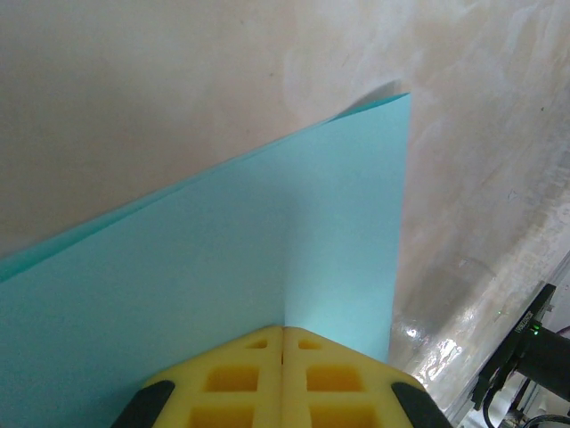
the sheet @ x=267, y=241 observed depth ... 78 mm
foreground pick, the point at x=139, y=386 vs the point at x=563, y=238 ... The point at x=139, y=386
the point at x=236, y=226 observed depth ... 70 mm
